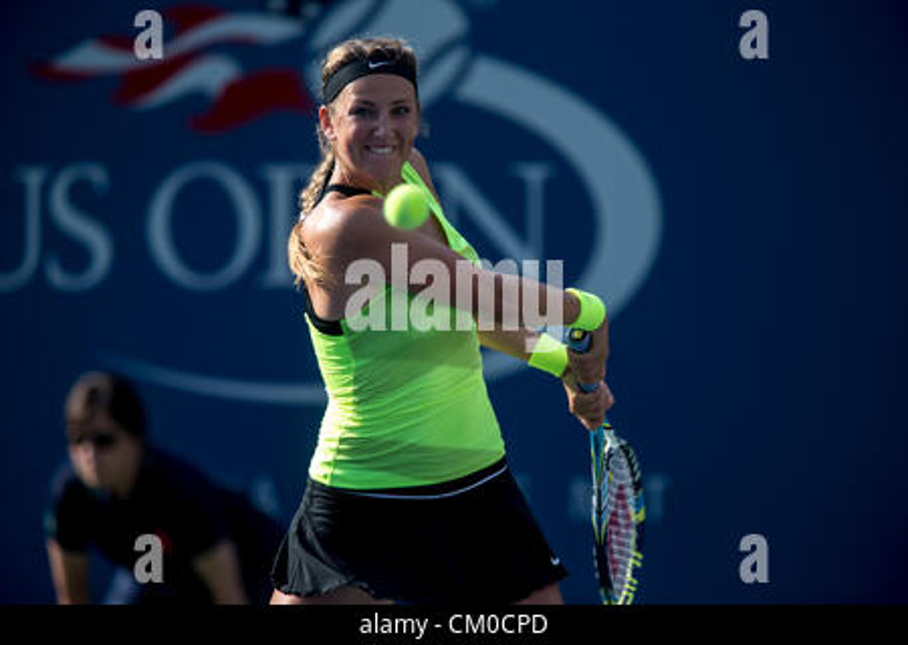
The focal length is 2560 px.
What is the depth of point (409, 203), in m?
4.410
